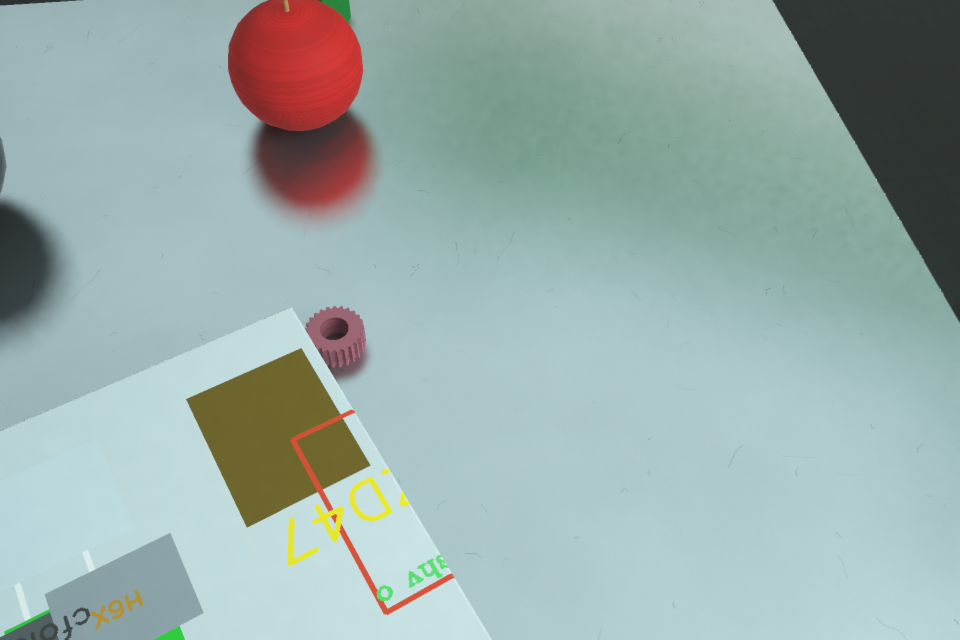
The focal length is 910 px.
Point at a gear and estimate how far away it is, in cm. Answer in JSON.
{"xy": [337, 324], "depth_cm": 37.9}
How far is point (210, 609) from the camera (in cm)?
25.2
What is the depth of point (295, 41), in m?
0.416
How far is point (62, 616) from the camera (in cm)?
25.0
